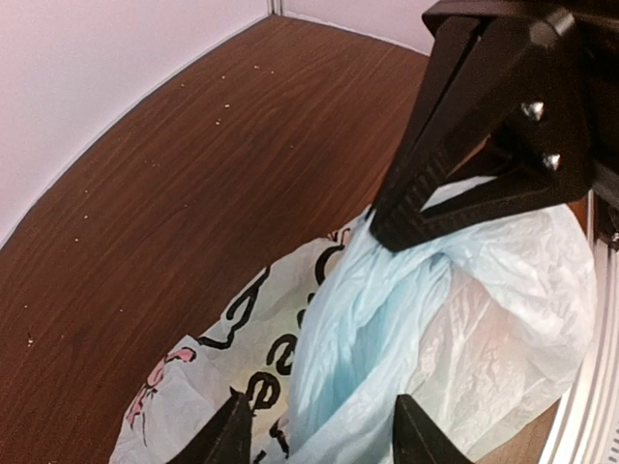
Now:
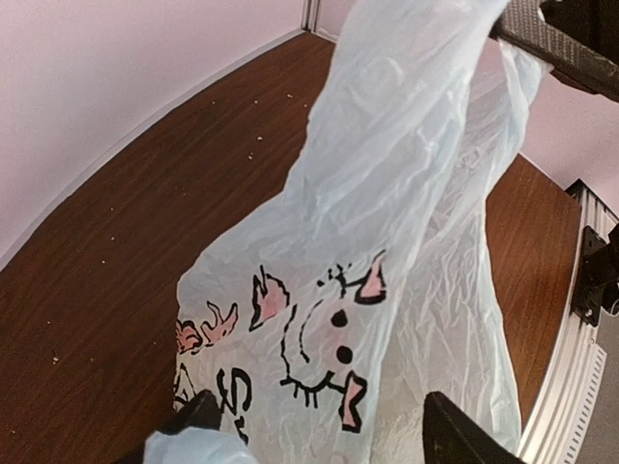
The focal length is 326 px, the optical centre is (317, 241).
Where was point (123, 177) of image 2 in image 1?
[97, 162]
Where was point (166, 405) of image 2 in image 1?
[133, 376]
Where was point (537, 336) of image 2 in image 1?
hidden
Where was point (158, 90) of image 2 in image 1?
[128, 81]
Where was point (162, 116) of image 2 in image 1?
[134, 105]
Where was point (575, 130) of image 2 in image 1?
hidden
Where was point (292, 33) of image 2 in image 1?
[259, 18]
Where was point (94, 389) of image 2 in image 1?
[64, 366]
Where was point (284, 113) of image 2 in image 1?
[251, 81]
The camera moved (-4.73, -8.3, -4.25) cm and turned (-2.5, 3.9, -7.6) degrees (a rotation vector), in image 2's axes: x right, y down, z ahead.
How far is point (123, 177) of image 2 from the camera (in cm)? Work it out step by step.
Match in image 1: (97, 162)
Lens distortion: too large to triangulate
Depth: about 40.7 cm
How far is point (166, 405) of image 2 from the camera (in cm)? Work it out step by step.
Match in image 1: (133, 376)
Lens distortion: too large to triangulate
Depth: about 29.3 cm
